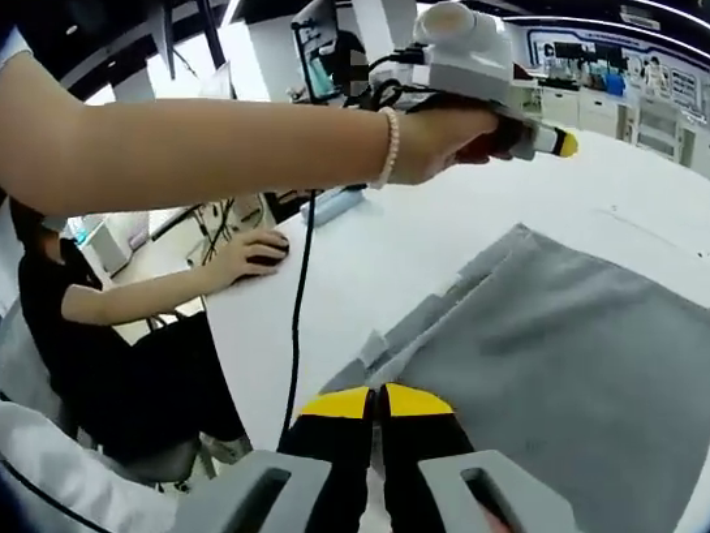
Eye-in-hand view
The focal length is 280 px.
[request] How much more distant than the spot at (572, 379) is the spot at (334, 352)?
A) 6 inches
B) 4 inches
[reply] B
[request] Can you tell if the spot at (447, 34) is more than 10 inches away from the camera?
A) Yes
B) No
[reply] B
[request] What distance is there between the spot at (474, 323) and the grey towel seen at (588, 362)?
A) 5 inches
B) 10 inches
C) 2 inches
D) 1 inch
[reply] A
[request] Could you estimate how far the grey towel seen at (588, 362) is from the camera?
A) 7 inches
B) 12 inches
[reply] A
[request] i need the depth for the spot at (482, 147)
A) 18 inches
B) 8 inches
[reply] B
